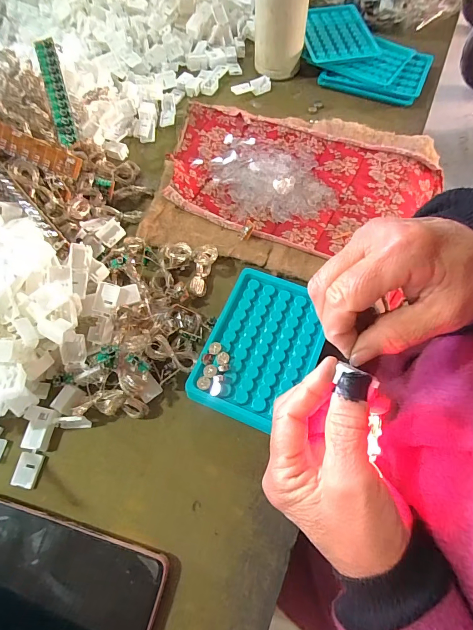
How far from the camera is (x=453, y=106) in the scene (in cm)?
144.2

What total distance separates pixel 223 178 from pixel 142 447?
309 millimetres

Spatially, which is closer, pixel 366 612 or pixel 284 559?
pixel 366 612

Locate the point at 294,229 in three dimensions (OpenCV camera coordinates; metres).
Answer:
(0.063, -0.093, 0.384)

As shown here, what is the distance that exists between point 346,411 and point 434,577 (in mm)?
97

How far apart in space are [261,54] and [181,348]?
420mm

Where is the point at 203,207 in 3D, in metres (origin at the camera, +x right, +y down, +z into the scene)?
(-0.037, -0.122, 0.404)

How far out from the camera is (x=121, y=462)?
0.990 feet

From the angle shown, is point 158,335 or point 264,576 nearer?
point 264,576

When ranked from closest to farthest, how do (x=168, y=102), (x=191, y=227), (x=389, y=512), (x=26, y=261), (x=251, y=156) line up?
(x=389, y=512), (x=26, y=261), (x=191, y=227), (x=251, y=156), (x=168, y=102)

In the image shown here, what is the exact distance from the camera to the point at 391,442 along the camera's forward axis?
28.2cm

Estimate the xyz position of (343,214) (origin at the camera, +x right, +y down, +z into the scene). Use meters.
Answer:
(0.119, -0.112, 0.394)

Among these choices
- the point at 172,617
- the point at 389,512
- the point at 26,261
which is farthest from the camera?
the point at 26,261

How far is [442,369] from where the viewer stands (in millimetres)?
273

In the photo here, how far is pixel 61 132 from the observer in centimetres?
37.6

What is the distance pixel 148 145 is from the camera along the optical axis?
0.467 meters

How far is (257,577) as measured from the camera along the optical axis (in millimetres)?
265

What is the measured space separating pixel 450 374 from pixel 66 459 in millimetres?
318

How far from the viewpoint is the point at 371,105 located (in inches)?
18.65

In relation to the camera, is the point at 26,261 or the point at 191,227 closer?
the point at 26,261

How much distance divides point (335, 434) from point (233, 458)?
0.125m

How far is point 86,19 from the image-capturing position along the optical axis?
1.654ft

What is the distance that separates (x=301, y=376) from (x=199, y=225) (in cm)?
20.1
